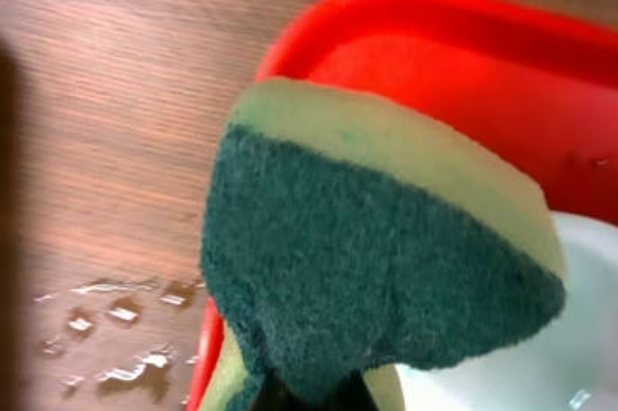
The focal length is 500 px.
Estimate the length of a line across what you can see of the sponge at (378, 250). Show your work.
True size ≈ 5.0 cm
Edge pixels: (333, 88), (411, 365)
Size in pixels = √((411 − 333)² + (365 − 88)²) = 288 px
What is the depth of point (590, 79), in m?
0.171
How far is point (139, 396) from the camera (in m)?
0.223
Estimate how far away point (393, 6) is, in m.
0.160
